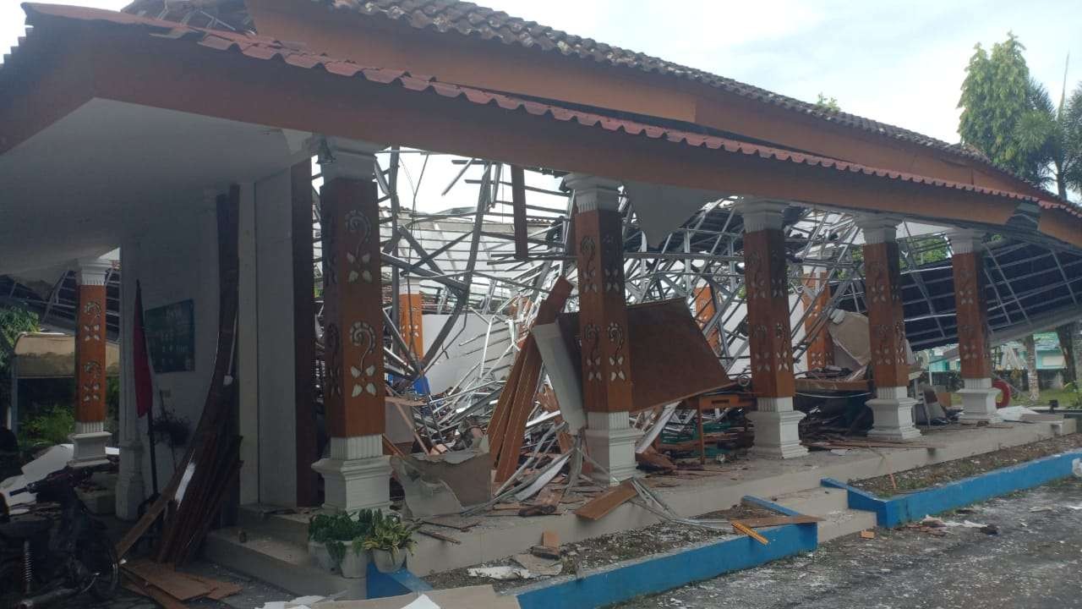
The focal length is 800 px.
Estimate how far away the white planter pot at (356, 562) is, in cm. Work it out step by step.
Endpoints: (352, 541), (352, 578)
Physical size ≈ 25.6 cm
Size in the image = 578 − 541 = 37 px
Depth = focal length × physical size ÷ size in the image = 800 × 25.6 ÷ 37 = 553.5 cm
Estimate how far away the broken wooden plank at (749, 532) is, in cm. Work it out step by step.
Endpoints: (730, 523), (768, 541)
Physical size ≈ 36.4 cm
Size in the image = √((768 − 730)² + (541 − 523)²) = 42 px
Depth = focal length × physical size ÷ size in the image = 800 × 36.4 ÷ 42 = 693.3 cm
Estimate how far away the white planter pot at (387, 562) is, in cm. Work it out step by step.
Endpoints: (372, 556), (407, 555)
Physical size ≈ 23.9 cm
Size in the image = √((407 − 372)² + (556 − 555)²) = 35 px
Depth = focal length × physical size ÷ size in the image = 800 × 23.9 ÷ 35 = 546.3 cm
